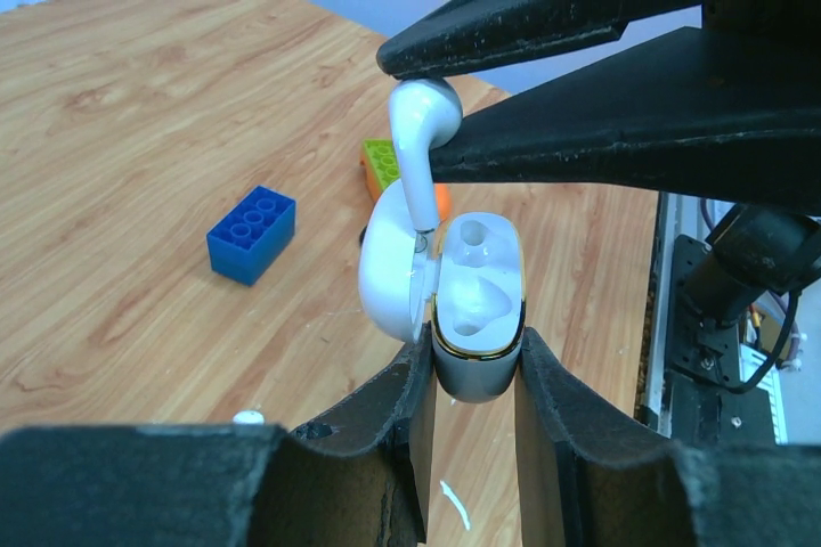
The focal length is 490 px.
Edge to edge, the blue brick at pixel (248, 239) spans 4.6 centimetres.
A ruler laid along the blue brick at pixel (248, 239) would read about 7.5 centimetres.
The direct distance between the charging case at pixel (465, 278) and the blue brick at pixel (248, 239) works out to 28.1 centimetres.
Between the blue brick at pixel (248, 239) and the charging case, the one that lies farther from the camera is the blue brick.
